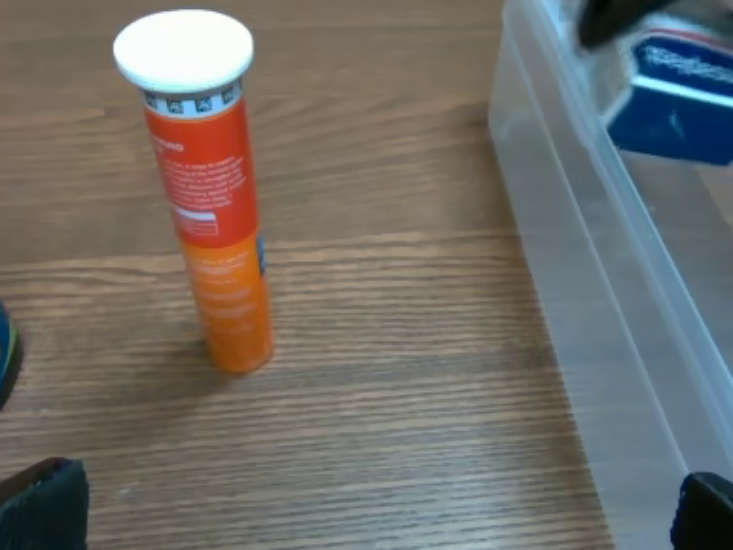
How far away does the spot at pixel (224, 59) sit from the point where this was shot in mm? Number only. 152
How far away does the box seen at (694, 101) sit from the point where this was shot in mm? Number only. 235
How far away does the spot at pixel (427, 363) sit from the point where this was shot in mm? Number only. 257
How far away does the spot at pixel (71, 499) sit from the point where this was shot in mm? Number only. 92
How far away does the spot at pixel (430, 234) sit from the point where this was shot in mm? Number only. 307
